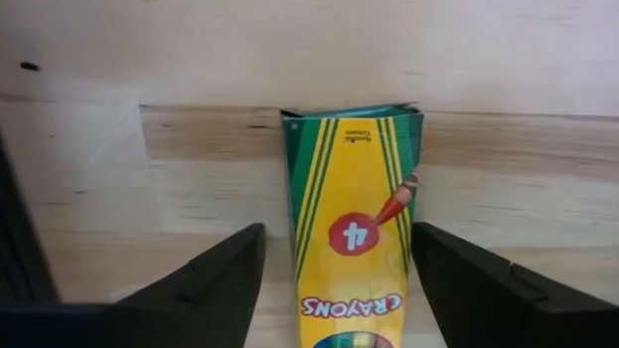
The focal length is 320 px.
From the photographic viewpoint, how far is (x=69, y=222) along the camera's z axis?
0.110 meters

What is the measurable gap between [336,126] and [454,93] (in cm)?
3.6

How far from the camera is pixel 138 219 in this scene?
0.109m

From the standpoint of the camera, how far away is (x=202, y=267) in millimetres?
71

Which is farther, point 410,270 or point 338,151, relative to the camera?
point 410,270

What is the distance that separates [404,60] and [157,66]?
0.068 meters

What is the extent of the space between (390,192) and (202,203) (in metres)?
0.060

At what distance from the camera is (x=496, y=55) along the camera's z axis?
3.34 inches

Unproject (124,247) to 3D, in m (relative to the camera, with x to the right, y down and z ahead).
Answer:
(-0.065, 0.026, 0.113)

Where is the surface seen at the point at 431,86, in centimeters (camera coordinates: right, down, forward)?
(3.4, -2.4, 8.9)

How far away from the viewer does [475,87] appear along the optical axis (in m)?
0.088

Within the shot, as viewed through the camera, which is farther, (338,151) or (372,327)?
(372,327)

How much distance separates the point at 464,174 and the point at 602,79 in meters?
0.043

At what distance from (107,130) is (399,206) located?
0.293 ft

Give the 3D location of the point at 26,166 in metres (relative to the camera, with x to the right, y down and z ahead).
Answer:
(-0.090, -0.002, 0.102)

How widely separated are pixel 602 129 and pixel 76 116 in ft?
0.507

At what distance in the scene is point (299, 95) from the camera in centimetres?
9.1

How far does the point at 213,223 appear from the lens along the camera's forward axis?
0.108 meters

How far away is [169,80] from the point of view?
90mm

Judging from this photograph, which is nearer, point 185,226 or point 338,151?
point 338,151

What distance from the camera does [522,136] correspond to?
0.306 ft
